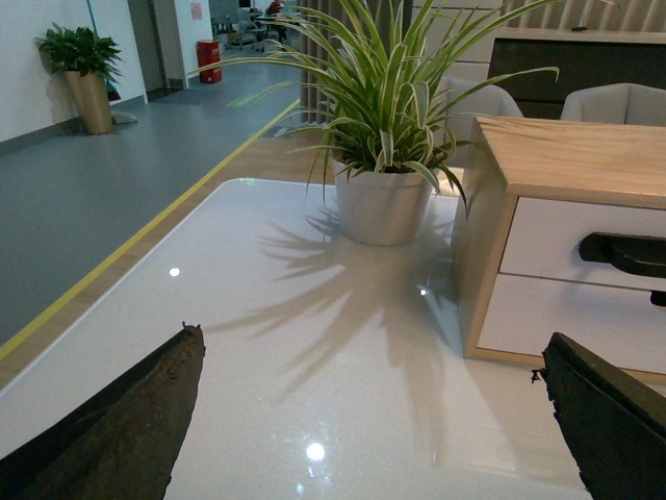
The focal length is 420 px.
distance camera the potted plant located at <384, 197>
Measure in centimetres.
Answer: 62.2
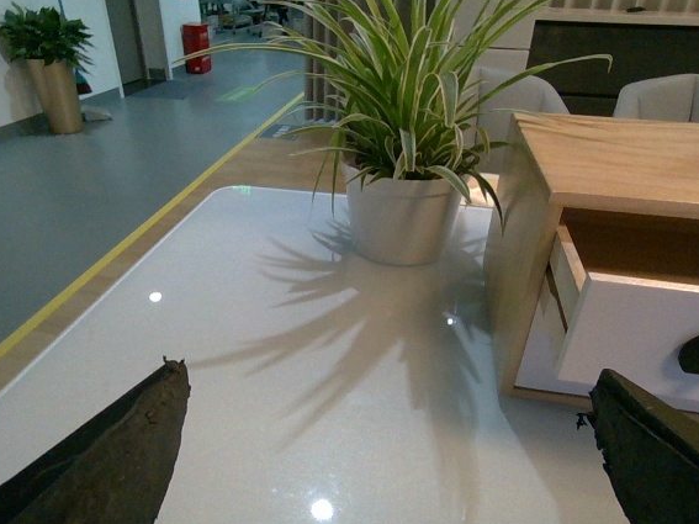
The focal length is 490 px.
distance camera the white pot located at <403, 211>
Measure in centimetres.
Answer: 62.7
